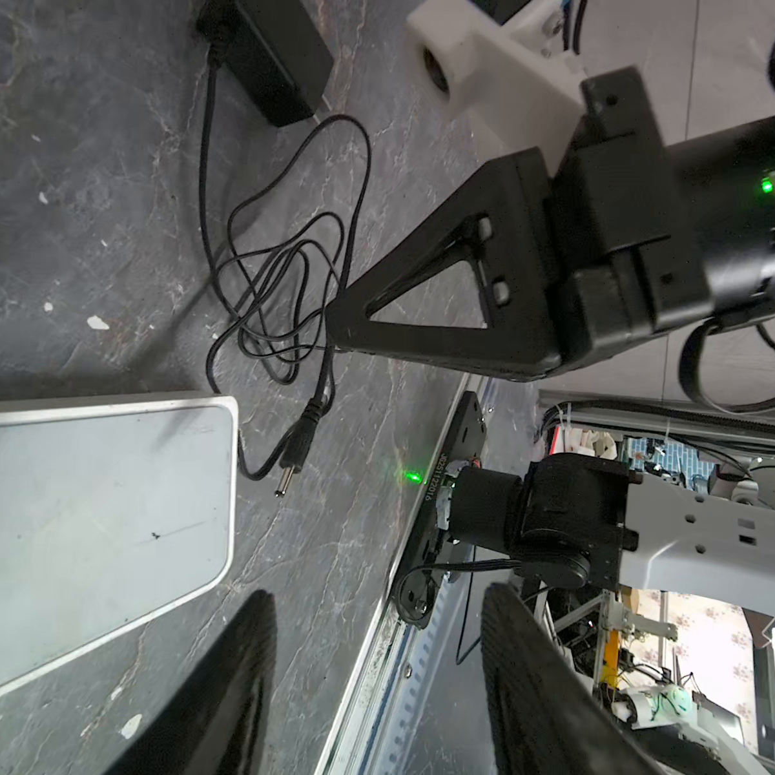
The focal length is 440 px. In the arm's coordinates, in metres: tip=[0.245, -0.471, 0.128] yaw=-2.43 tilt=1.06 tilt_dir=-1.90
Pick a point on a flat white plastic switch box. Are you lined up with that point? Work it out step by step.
Flat white plastic switch box: at (30, 557)
Going straight down, the gripper lands at: (145, 531)
Error right in the image ≈ -0.031 m
Error up in the image ≈ 0.003 m
Image right, in the arm's axes = (cos(yaw), sin(yaw)) = (cos(-2.43), sin(-2.43)) = (-0.757, -0.653)
Image up, in the arm's axes = (-sin(yaw), cos(yaw)) = (0.653, -0.757)
Move = error right × image right + error up × image up = -0.031 × (-0.757, -0.653) + 0.003 × (0.653, -0.757) = (0.025, 0.018) m
Goal = tip + move = (0.245, -0.471) + (0.025, 0.018) = (0.270, -0.453) m
Distance to move = √(0.025² + 0.018²) = 0.031 m
Lined up (within 0.02 m)? 0.031 ≥ 0.02, so no
